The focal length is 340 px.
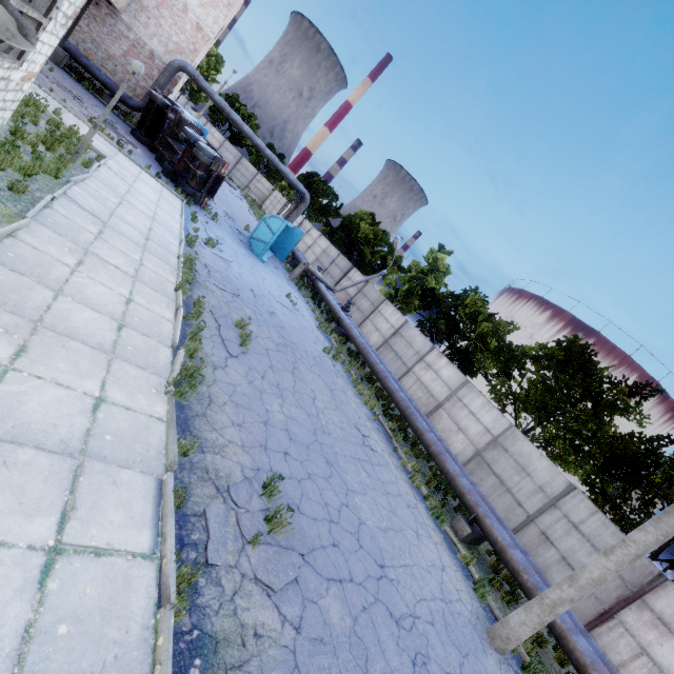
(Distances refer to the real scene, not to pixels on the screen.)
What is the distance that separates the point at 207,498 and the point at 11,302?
3.84m

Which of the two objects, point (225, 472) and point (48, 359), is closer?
point (48, 359)

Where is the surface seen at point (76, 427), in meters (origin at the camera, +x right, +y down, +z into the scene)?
(-3.12, 1.08, 4.03)

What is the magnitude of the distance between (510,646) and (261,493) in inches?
262

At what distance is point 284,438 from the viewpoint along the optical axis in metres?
7.36

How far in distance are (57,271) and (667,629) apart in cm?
1675

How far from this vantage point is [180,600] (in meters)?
3.20

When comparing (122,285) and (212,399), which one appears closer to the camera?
(212,399)

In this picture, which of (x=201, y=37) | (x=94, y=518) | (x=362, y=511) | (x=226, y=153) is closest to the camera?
(x=94, y=518)

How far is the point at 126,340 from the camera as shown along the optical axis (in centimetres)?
587

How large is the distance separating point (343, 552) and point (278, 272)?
18506mm

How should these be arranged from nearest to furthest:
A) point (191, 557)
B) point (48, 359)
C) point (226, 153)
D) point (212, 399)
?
point (191, 557) → point (48, 359) → point (212, 399) → point (226, 153)

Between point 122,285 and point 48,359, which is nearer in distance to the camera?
point 48,359

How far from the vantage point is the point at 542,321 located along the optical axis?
7931 cm

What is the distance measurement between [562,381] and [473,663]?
38.2ft

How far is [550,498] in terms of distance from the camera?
470 inches

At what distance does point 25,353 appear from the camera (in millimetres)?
4254

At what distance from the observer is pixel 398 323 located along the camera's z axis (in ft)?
68.9

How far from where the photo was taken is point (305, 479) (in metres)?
6.79

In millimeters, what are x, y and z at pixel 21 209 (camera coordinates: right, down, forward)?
(-6021, -2443, 6434)

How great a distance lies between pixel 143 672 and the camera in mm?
2865

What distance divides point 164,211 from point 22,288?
9557 millimetres

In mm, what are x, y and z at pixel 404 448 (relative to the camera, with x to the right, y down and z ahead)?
(2641, 4319, 13102)
